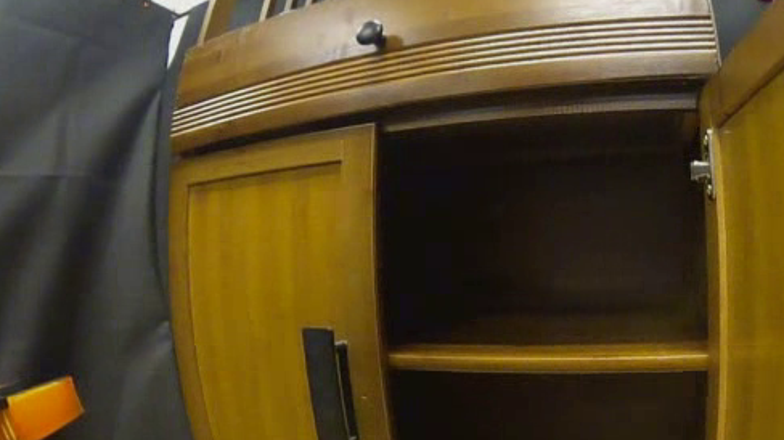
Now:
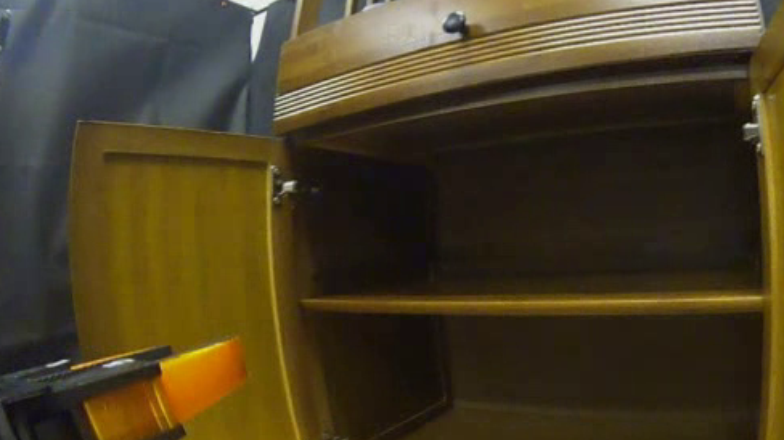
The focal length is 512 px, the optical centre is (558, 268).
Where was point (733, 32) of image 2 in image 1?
[684, 56]
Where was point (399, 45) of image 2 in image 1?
[308, 57]
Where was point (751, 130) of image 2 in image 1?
[699, 169]
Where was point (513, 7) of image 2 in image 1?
[438, 17]
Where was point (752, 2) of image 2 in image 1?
[708, 22]
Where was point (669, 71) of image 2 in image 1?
[609, 95]
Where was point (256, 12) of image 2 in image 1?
[178, 15]
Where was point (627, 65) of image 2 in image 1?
[562, 87]
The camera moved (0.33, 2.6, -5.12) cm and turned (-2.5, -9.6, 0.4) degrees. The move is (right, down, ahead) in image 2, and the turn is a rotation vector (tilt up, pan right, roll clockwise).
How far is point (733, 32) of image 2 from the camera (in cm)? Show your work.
Same point in image 1: (684, 56)
Lens distortion: too large to triangulate
Estimated depth ≈ 36.5 cm
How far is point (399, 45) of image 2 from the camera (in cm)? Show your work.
Same point in image 1: (308, 57)
Lens distortion: too large to triangulate
Estimated depth ≈ 47.1 cm
